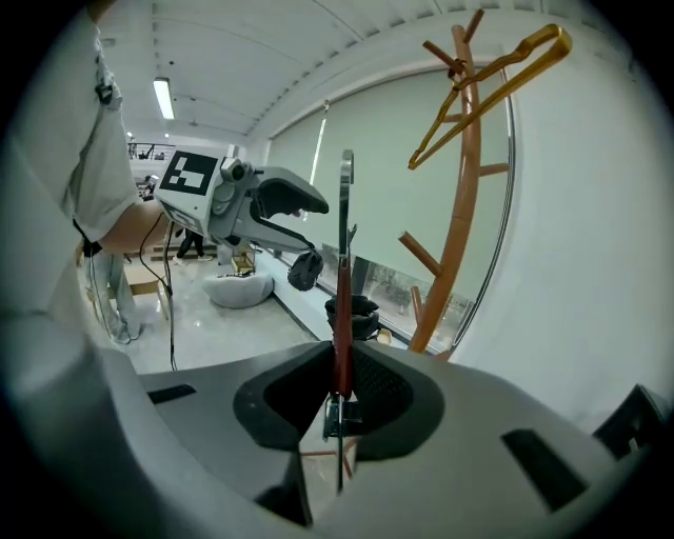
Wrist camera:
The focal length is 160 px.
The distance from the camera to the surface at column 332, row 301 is 1.12 m.
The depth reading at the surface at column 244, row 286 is 1.58 m.
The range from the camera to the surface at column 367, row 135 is 1.11 m.
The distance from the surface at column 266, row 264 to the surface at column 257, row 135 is 2.86 m.
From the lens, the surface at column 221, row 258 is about 2.54 m away.
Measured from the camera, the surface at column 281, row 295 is 1.84 m away.
